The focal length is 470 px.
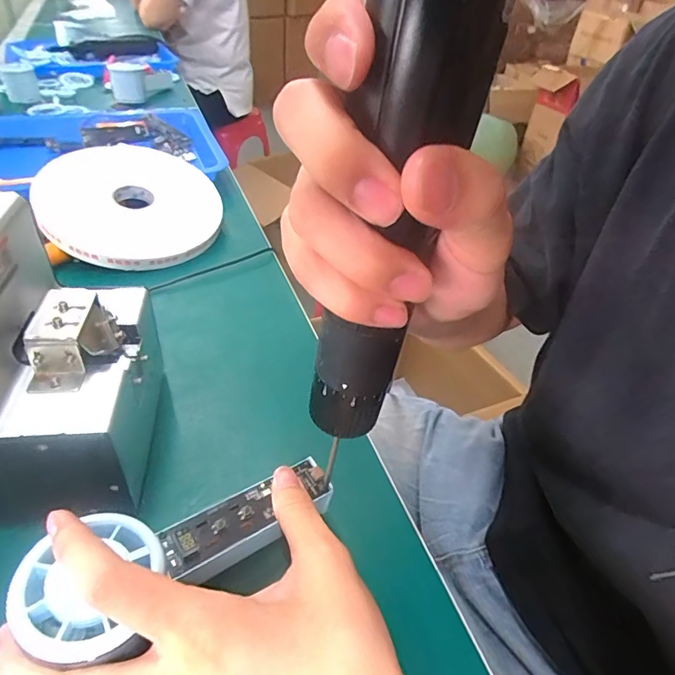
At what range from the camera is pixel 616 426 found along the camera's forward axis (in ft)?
0.928

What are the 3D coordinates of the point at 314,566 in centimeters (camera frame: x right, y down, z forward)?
(-1.0, 10.0, 20.6)

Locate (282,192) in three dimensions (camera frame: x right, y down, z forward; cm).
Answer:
(-18.6, -49.3, 160.2)

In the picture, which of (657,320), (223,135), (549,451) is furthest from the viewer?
(223,135)

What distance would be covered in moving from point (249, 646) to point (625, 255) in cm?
28.2

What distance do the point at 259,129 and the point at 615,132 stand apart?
177.3 cm

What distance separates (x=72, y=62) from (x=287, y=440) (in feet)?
3.593

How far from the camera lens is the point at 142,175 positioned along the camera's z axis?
517 mm

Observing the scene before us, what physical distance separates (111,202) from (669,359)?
0.497 meters

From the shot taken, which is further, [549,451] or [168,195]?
[168,195]

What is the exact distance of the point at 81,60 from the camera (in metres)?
1.001

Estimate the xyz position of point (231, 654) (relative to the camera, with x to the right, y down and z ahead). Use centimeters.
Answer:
(-3.9, 11.6, 17.2)

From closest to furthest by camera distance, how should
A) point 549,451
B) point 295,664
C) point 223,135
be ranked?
point 295,664 < point 549,451 < point 223,135

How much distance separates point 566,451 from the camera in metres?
0.341

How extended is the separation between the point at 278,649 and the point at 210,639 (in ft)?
0.084

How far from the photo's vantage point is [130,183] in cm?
50.9

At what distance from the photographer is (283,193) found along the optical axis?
1.601 meters

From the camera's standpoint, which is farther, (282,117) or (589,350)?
(589,350)

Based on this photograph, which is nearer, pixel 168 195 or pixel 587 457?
pixel 587 457

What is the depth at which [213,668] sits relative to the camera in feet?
0.562

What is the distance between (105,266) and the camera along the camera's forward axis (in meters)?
0.448

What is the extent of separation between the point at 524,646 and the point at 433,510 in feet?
0.440

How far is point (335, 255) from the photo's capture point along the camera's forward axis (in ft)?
0.479
